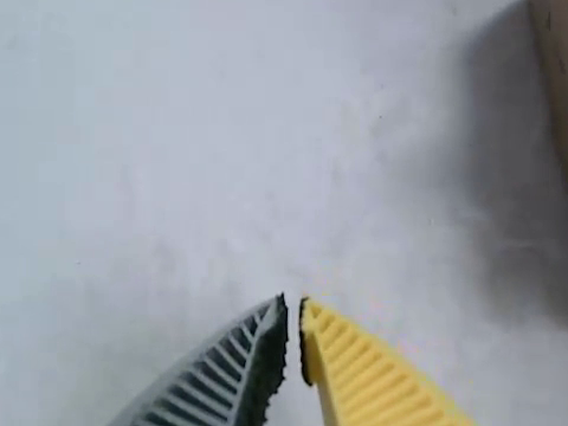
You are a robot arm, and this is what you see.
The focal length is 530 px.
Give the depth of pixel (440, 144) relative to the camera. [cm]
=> Looks like 20.2 centimetres.
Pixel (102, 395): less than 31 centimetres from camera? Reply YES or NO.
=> YES.
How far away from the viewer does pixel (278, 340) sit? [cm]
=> It's roughly 12.2 centimetres from the lens.
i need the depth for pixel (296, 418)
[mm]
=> 171 millimetres or so.
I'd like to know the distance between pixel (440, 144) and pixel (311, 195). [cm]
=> About 5.4 centimetres, straight-line.
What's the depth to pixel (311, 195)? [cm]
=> Estimated at 20.9 centimetres.
